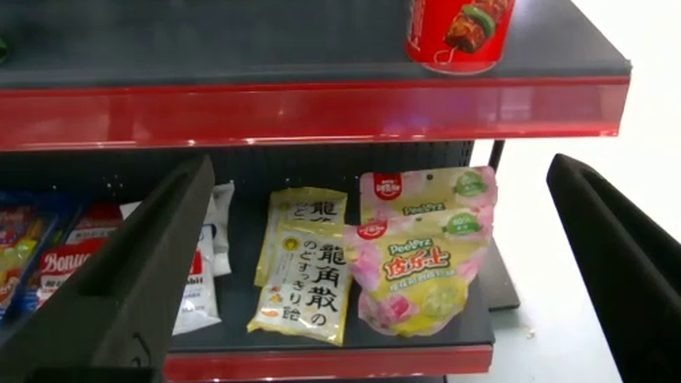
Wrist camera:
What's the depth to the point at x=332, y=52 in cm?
29.3 cm
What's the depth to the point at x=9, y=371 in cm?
6.4 cm
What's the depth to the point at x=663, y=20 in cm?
242.2 cm
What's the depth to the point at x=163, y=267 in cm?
9.2 cm
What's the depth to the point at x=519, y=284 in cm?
133.4 cm
